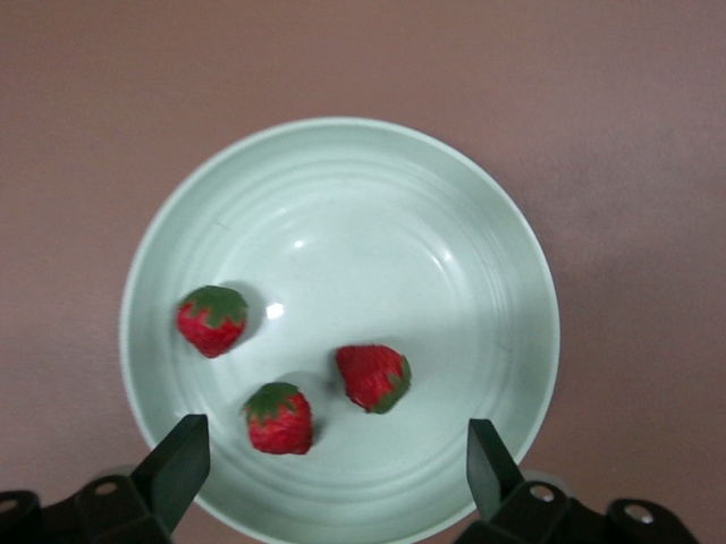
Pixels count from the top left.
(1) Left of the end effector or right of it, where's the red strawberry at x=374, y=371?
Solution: right
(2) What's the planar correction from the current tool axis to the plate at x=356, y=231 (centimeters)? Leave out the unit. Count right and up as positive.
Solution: 0.5, 8.0
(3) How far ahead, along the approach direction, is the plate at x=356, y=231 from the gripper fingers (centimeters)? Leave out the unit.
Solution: 6.4
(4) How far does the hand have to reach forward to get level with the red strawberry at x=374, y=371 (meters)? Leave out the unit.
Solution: 0.034
